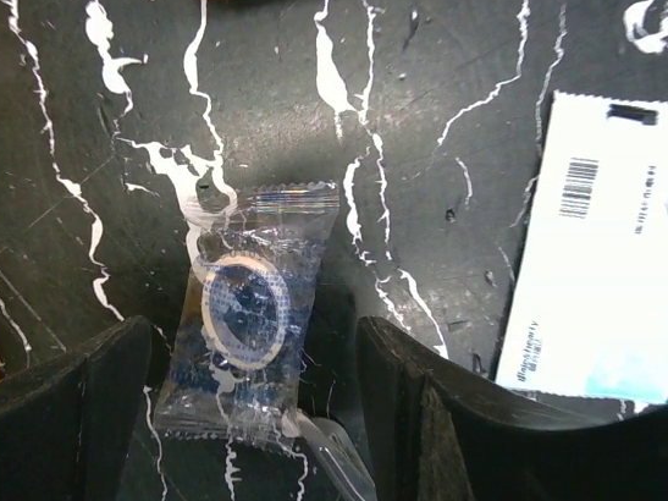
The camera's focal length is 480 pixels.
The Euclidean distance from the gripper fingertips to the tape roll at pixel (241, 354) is 19mm.
